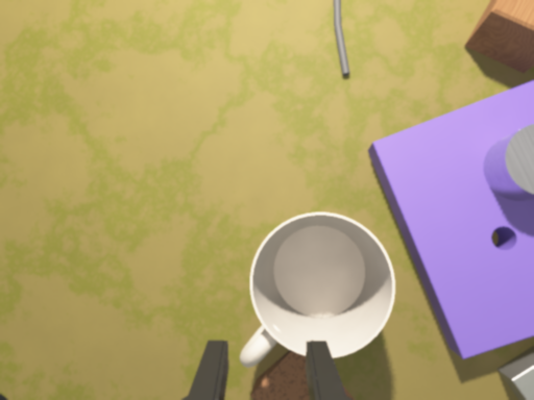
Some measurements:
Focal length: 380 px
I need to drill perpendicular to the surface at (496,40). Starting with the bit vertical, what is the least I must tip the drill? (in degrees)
90
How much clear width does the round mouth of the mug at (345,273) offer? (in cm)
7.0
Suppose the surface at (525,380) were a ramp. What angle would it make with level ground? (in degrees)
1
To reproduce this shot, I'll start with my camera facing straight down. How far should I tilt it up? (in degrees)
9
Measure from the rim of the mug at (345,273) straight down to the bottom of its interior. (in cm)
7.4
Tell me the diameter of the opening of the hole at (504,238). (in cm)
1.5
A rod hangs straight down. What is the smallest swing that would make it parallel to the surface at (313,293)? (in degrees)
90
